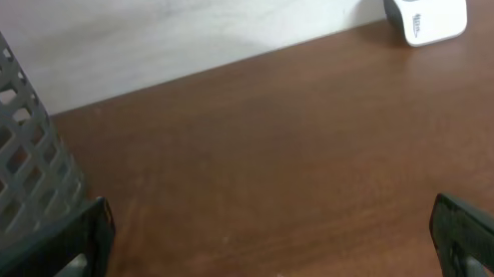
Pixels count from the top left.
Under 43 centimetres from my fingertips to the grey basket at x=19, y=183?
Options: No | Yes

Yes

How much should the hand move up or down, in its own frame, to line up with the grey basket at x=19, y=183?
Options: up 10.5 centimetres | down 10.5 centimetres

down 10.5 centimetres

